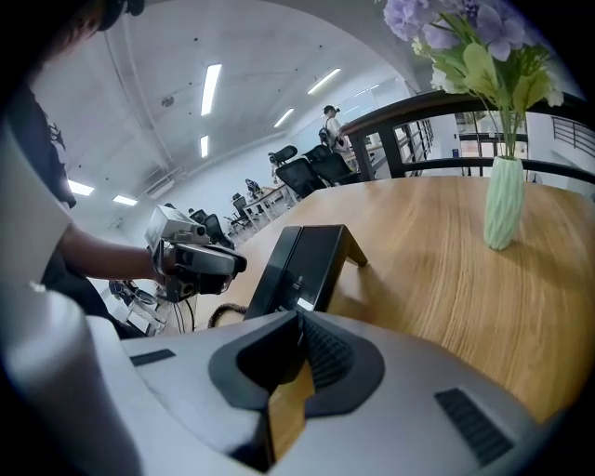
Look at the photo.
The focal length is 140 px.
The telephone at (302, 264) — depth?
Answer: It's 17 centimetres away.
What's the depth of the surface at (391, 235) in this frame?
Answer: Maybe 24 centimetres.
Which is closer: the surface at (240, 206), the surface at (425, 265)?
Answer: The surface at (425, 265) is the nearer one.
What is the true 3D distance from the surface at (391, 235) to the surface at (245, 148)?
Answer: The distance is about 590 centimetres.
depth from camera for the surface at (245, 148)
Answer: Close to 449 centimetres.
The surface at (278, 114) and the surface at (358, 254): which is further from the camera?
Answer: The surface at (278, 114) is further.
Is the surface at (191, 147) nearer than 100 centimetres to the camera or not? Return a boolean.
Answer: False
